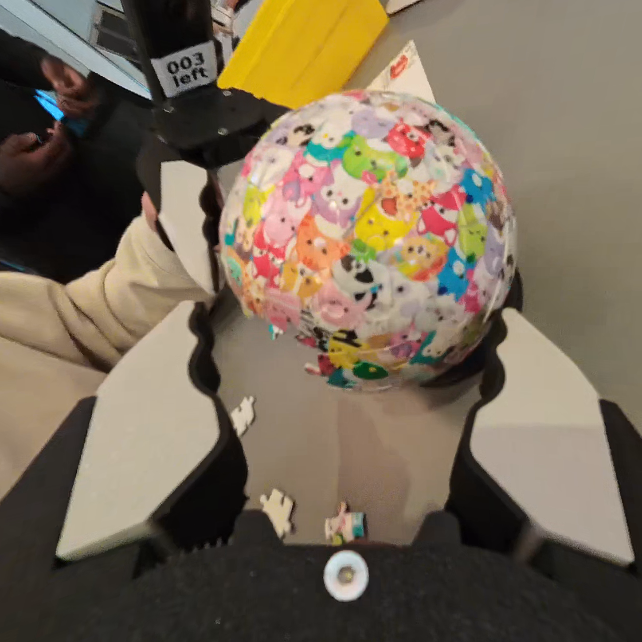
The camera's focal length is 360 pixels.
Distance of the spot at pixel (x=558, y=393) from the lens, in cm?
Along the camera's viewing axis, the spot at pixel (x=558, y=393) is 8.0 centimetres out.
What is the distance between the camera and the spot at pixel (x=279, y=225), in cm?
Looking through the camera, the spot at pixel (x=279, y=225) is about 11.6 centimetres away.
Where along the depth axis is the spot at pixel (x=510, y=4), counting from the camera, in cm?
Relative to the camera, the spot at pixel (x=510, y=4) sits at a depth of 27.5 centimetres.
